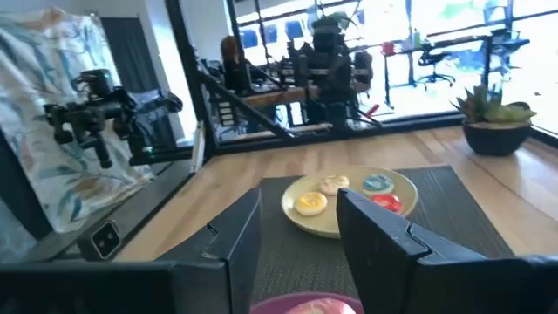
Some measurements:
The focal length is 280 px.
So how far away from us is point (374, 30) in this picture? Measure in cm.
345.1 centimeters
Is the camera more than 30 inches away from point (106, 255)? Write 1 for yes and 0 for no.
0
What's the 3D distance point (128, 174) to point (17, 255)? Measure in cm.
108.8 centimeters
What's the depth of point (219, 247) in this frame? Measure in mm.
63 millimeters
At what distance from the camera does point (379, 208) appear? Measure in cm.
8.7 centimeters
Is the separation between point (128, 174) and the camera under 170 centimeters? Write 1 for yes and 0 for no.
0
